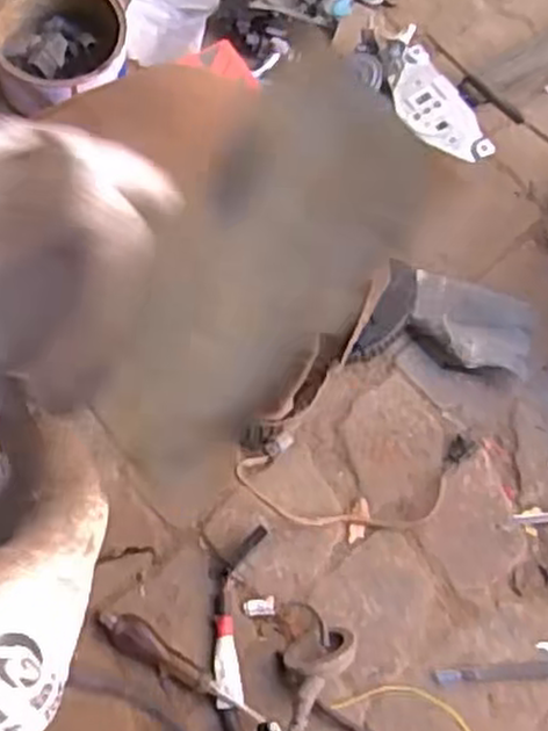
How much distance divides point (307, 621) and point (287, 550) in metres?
0.067

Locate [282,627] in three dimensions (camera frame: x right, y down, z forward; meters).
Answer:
(0.006, 0.245, 0.840)

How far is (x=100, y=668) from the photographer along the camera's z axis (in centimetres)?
81.4

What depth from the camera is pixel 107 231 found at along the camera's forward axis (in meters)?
0.225

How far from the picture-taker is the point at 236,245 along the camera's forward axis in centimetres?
21.5

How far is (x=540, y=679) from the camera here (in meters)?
0.855

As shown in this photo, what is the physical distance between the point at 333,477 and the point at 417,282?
0.230 m

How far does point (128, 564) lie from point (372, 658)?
247mm

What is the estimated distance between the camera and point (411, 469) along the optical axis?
2.945 ft

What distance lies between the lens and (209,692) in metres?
0.797

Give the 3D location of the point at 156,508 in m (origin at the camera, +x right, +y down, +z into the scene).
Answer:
(-0.120, 0.142, 0.873)

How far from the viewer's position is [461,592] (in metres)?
0.876

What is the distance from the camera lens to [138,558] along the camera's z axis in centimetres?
85.3

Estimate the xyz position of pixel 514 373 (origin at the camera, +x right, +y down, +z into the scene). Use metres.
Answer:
(0.250, 0.005, 0.913)

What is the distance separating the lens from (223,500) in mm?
872

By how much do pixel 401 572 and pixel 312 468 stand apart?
132mm
